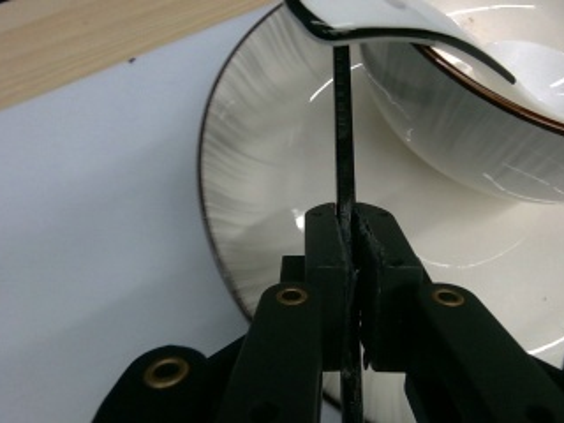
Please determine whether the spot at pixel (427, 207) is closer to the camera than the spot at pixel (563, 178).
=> No
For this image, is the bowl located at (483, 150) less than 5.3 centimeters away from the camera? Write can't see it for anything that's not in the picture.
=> No
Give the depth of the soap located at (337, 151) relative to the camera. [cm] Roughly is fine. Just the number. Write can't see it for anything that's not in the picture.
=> can't see it
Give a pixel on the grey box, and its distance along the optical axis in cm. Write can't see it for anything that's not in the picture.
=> can't see it
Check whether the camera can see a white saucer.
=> Yes
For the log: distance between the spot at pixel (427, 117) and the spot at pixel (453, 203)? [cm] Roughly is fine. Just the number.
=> 6
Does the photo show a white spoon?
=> Yes
